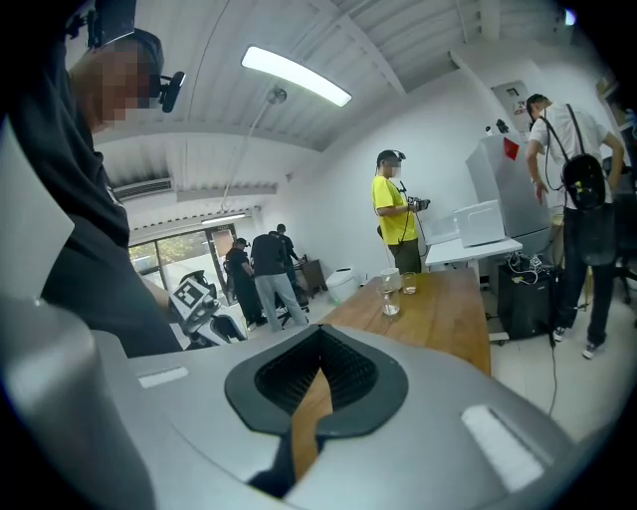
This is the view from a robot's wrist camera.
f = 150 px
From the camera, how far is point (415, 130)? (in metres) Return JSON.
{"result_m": 1.441}
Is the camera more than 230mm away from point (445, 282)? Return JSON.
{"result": true}
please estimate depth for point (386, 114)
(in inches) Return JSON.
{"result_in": 62.9}
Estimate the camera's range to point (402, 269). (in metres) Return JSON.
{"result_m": 1.332}
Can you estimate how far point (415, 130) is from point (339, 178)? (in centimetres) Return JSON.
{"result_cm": 135.8}
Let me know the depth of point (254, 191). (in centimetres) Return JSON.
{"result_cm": 340.8}
